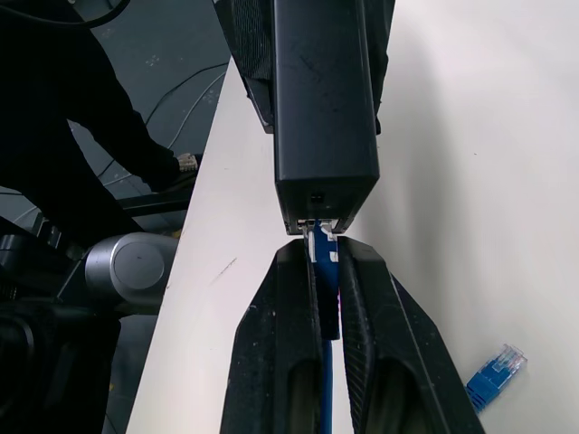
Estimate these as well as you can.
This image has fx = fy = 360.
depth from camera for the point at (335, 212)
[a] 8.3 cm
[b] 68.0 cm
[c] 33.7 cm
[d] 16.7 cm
a
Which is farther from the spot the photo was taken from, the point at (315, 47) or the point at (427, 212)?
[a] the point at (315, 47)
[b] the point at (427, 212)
b
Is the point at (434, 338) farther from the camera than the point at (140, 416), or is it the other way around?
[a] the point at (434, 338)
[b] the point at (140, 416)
b
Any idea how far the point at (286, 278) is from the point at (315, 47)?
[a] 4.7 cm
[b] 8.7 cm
a
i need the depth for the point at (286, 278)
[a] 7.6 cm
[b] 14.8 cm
a
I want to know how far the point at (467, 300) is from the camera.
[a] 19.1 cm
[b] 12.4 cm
a
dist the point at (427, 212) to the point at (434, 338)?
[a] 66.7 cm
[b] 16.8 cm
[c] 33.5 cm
b
